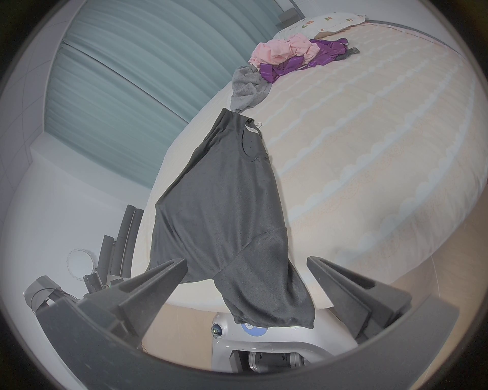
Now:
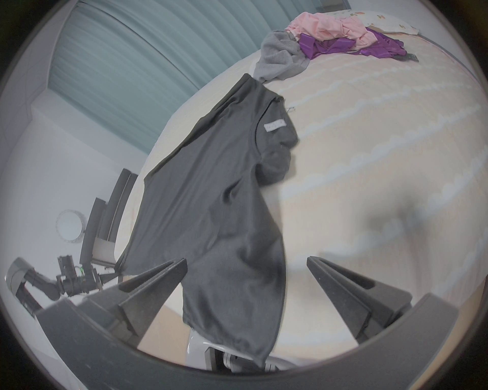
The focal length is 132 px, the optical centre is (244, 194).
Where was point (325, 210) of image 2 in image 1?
[285, 188]
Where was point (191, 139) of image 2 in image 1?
[191, 166]
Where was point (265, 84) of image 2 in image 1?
[240, 113]
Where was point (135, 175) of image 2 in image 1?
[140, 210]
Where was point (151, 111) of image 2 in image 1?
[147, 148]
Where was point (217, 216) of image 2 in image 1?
[219, 214]
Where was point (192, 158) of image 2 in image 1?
[194, 180]
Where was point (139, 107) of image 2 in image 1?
[136, 145]
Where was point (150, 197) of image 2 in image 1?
[162, 220]
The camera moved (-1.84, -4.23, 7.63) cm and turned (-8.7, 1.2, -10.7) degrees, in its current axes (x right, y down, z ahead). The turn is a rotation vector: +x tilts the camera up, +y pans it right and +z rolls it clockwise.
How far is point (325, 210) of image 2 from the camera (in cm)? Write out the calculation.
Match in image 1: (285, 188)
Lens distortion: too large to triangulate
Depth ≈ 11.7 cm
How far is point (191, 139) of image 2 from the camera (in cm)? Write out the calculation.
Match in image 1: (191, 166)
Lens distortion: too large to triangulate
Depth ≈ 36.6 cm
